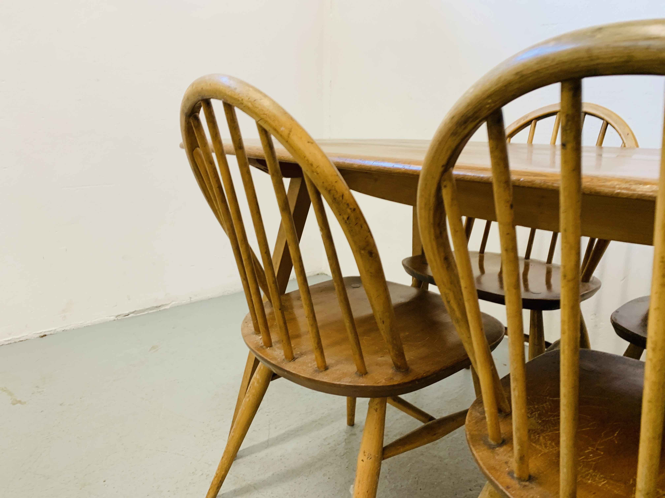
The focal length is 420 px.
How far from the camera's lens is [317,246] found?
260 centimetres

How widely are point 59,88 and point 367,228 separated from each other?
1707 millimetres

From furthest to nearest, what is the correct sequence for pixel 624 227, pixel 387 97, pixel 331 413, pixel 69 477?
pixel 387 97, pixel 331 413, pixel 69 477, pixel 624 227

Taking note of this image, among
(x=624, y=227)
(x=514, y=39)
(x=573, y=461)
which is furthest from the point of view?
(x=514, y=39)

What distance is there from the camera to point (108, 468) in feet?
3.45

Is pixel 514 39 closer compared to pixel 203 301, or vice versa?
pixel 514 39

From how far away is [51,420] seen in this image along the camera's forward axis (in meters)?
1.23

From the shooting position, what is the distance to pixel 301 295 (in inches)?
25.4

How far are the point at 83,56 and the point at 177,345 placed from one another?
1.22 m

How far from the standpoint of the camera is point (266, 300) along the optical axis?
3.37 ft

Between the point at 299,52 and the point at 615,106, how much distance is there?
1.56 meters

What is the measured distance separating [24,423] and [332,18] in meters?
2.27

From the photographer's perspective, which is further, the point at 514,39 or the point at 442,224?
the point at 514,39

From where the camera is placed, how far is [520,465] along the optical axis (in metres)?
0.42

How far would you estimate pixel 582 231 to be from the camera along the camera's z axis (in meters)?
0.48

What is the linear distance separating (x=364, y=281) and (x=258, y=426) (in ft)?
2.82

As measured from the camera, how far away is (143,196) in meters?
1.93

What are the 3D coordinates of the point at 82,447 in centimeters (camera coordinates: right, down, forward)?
(-67, 53, 112)

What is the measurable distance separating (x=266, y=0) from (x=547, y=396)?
2.21m

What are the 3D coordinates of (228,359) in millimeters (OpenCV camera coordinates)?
(-392, 417, 1587)

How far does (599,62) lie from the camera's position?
0.26 metres

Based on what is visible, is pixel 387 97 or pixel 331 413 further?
pixel 387 97

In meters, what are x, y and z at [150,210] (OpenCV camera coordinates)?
(-0.85, -0.18, 1.96)
